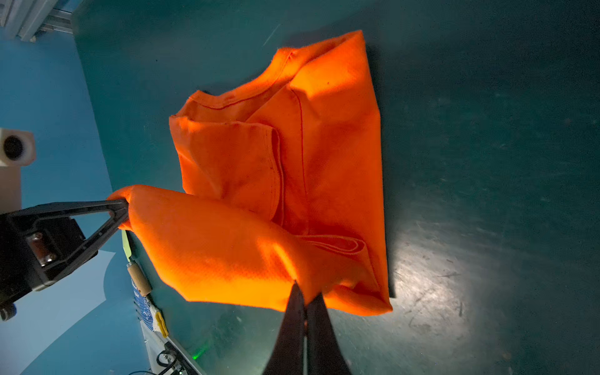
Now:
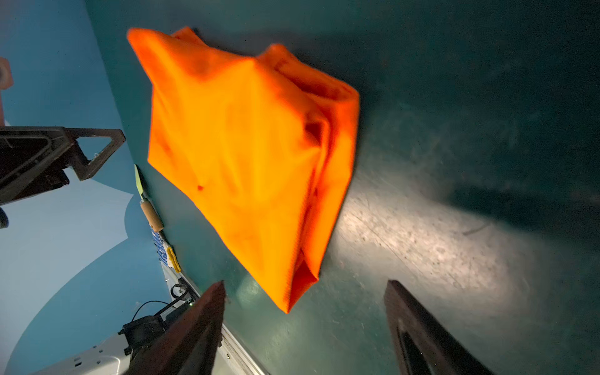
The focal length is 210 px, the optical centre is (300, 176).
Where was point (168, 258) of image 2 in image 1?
[155, 322]
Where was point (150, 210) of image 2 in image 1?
[138, 273]
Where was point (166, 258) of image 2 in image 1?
[152, 323]
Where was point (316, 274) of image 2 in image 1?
hidden
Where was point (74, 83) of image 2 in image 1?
[65, 150]
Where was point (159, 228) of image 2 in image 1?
[147, 291]
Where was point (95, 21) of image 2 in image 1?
[96, 97]
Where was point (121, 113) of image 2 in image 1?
[113, 178]
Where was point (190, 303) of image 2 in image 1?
[180, 372]
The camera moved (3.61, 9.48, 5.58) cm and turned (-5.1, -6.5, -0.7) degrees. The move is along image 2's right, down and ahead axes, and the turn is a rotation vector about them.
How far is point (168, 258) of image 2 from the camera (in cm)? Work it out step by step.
Same point in image 1: (155, 322)
Lens distortion: small, but non-square pixels can throw off triangulation
Depth ~ 55.0 cm
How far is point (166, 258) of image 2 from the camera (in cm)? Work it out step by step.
Same point in image 1: (152, 323)
Lens distortion: small, but non-square pixels can throw off triangulation
Depth ~ 57.6 cm
